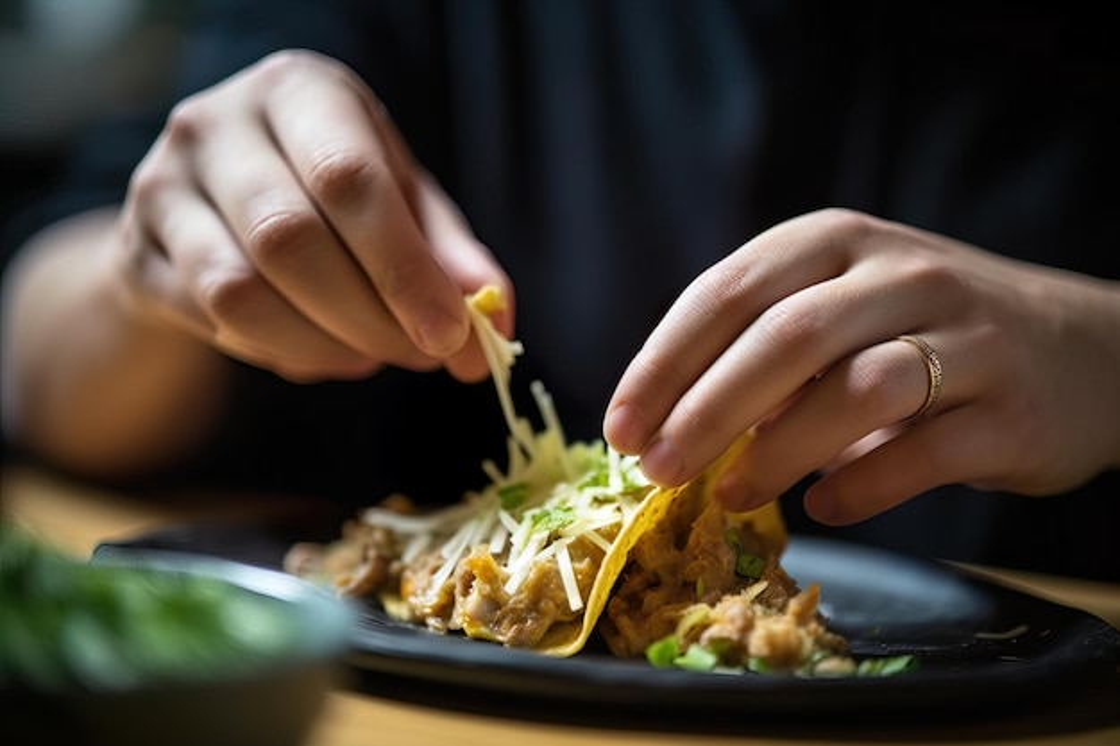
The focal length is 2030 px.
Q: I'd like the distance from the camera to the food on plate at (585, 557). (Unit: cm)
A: Around 53.0 centimetres.
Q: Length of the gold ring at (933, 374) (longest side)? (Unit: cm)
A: Around 1.8 centimetres.
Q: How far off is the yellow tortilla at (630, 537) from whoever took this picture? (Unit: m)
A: Around 0.520 metres.
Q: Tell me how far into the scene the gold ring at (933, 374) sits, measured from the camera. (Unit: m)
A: Around 0.530 metres.
